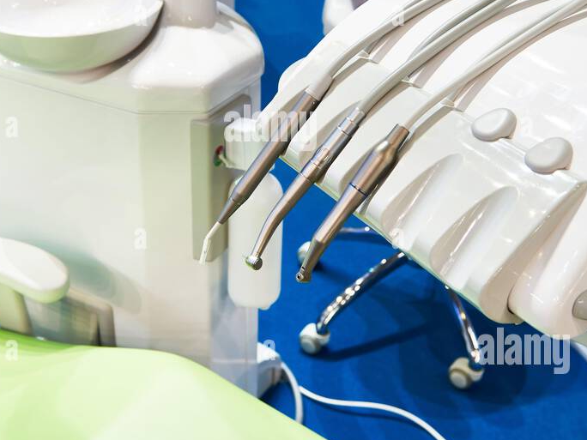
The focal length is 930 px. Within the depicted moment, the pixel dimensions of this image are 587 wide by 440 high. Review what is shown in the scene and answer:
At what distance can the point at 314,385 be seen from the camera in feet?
7.07

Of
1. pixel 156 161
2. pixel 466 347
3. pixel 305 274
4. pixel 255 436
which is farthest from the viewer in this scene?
pixel 466 347

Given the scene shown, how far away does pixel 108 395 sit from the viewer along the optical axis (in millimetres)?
1294

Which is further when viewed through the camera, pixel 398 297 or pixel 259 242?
pixel 398 297

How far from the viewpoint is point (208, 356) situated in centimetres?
171

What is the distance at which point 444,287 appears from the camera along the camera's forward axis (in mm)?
2505

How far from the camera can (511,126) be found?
30.3 inches

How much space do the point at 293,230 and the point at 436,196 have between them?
1968 mm

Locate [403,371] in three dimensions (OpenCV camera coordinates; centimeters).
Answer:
(26, 35, 220)

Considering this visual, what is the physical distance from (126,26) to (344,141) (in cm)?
64

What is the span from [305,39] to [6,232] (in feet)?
8.21

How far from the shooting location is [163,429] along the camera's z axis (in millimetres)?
1231

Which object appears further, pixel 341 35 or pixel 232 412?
pixel 232 412

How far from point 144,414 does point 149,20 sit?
1.93ft

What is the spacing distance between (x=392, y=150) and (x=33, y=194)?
3.15ft

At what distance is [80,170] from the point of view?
1512 millimetres

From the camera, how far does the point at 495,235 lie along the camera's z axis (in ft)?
2.44

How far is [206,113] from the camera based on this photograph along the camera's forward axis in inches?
55.9

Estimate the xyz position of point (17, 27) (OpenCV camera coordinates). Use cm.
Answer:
(-42, -29, 139)

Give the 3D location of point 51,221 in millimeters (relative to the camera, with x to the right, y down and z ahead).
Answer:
(-418, 3, 1598)

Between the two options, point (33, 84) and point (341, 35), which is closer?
point (341, 35)

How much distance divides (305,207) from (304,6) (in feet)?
5.66

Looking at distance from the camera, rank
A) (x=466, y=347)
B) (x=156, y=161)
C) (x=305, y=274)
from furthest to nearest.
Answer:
(x=466, y=347) → (x=156, y=161) → (x=305, y=274)
